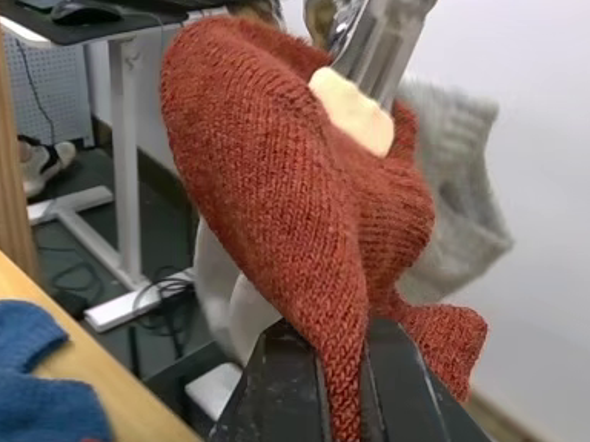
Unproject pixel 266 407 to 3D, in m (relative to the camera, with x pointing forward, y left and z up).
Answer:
(0.066, 0.003, -0.021)

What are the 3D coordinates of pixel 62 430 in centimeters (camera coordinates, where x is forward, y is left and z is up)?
(27.2, 11.0, -9.9)

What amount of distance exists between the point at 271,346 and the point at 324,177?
26mm

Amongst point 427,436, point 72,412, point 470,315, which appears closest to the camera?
point 427,436

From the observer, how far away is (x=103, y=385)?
30.8 centimetres

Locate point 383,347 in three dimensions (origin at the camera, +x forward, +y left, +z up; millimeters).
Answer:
(76, -11, -16)

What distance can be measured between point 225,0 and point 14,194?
0.383 metres

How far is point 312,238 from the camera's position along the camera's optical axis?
8.3 cm

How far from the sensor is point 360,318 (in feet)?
0.259

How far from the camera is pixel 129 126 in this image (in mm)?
1149

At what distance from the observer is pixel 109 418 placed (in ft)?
0.952

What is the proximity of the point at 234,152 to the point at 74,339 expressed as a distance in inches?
11.16

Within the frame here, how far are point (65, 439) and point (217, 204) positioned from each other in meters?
0.227

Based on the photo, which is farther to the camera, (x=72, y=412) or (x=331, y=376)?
(x=72, y=412)

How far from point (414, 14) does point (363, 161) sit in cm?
4.5

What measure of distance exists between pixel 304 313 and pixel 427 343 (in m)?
0.035

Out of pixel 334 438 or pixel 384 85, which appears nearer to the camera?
pixel 334 438

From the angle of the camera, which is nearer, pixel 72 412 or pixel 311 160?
pixel 311 160

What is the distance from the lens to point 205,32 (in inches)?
3.86

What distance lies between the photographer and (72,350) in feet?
1.074

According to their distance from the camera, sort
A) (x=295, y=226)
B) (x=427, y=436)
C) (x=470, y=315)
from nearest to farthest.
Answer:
(x=427, y=436) < (x=295, y=226) < (x=470, y=315)

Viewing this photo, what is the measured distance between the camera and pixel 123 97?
1100 millimetres

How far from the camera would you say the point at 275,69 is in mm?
97
